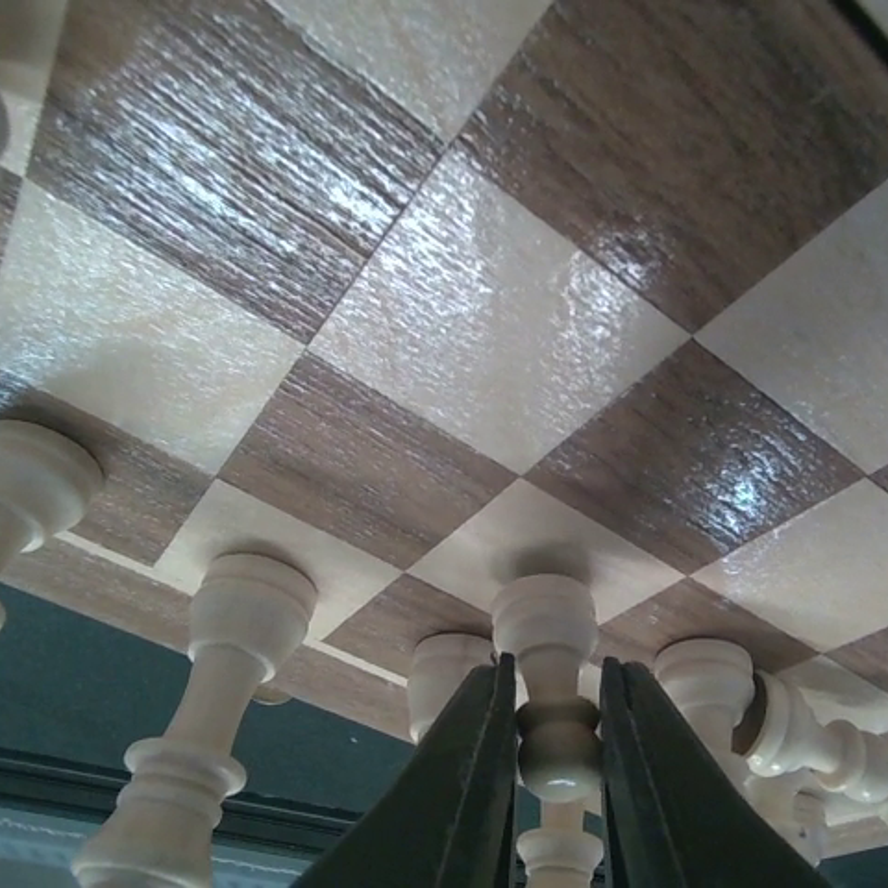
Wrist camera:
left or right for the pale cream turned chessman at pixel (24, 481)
left
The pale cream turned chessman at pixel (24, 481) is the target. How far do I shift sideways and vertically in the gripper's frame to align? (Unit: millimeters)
68 left and 28 up
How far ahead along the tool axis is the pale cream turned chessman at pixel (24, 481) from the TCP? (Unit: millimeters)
7
